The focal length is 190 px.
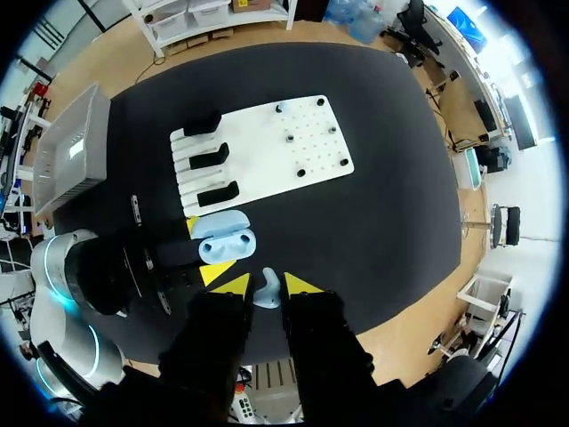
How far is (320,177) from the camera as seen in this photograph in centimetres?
30.0

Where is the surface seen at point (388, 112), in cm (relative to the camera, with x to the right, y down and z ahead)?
(25.6, -21.1, 32.0)

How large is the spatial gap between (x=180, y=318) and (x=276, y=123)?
0.399 metres

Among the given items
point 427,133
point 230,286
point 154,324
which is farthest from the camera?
point 427,133

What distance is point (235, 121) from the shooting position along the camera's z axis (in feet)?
0.952

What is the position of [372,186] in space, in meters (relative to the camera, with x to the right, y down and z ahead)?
(0.184, -0.040, 0.314)

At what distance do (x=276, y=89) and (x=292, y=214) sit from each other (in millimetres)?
234

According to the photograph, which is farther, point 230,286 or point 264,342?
point 264,342

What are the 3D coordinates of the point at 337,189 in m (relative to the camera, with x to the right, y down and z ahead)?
(0.109, -0.032, 0.308)

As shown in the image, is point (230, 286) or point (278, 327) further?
point (278, 327)

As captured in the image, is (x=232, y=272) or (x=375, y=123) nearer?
(x=232, y=272)

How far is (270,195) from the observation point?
11.61 inches

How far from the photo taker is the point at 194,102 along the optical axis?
0.293 meters

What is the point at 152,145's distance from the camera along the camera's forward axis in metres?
0.286

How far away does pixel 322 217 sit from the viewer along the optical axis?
30.5 cm

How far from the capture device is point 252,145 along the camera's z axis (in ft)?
0.958

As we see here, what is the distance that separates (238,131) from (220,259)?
220 mm

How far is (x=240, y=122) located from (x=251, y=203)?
138 mm

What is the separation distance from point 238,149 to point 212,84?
0.159 meters

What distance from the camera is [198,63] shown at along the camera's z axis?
0.295 meters

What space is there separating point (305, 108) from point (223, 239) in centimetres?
26.9

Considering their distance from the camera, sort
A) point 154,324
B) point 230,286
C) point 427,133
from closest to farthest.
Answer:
point 230,286 → point 154,324 → point 427,133

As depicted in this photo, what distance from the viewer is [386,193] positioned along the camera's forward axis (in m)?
0.316
